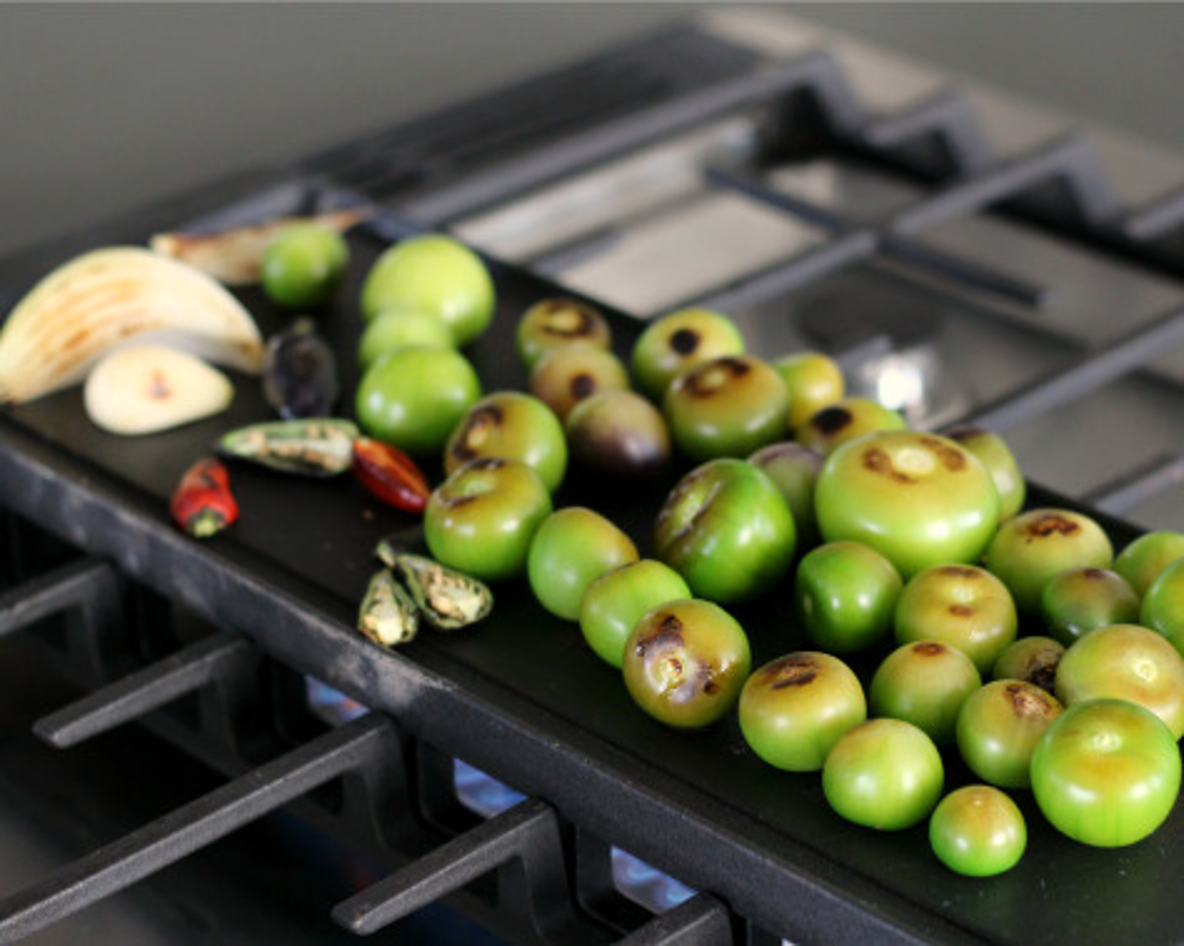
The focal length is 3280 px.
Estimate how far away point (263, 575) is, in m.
0.628
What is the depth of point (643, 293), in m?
0.821
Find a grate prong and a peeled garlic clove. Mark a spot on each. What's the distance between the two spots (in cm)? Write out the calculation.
Grate prong: pixel (146, 690), depth ≈ 60.0 cm
Peeled garlic clove: pixel (153, 390), depth ≈ 68.9 cm
Offset across the image ≈ 5.8 cm
Depth offset = 68.9 - 60.0 = 8.9 cm
Straight-line distance = sqrt(offset across the image^2 + depth offset^2) = sqrt(5.8^2 + 8.9^2) = 10.6 cm
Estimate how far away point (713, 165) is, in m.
0.872
